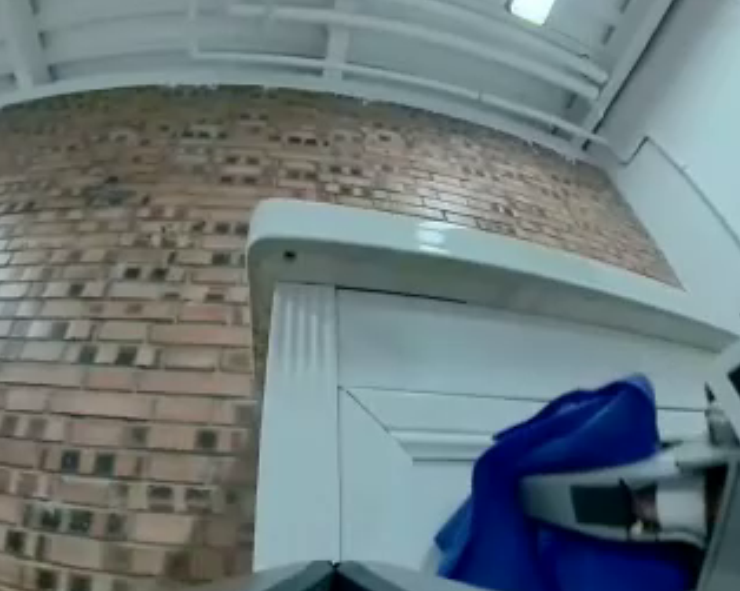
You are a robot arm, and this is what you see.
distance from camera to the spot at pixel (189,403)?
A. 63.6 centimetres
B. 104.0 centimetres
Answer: A
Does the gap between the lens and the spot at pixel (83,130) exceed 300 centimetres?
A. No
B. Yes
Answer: A
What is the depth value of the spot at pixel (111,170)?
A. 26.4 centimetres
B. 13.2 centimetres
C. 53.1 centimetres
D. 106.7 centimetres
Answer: D
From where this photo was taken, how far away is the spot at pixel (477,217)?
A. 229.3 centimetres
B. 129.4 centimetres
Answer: B
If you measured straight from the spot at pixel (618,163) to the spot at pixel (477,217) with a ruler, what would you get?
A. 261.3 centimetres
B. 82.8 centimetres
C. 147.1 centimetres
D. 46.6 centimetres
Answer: C
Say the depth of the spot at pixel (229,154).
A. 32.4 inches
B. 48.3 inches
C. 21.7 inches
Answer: B
